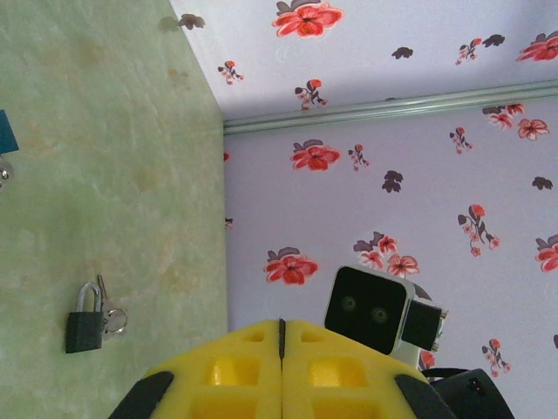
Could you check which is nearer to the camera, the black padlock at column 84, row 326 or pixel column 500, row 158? The black padlock at column 84, row 326.
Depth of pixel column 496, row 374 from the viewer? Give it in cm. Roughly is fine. 67 centimetres.
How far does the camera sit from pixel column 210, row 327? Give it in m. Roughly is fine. 0.58 metres.
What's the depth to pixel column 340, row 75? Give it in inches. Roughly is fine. 29 inches.
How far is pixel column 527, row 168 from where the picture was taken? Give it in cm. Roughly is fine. 78 centimetres.
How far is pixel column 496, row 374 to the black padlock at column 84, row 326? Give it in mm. 746 millimetres.
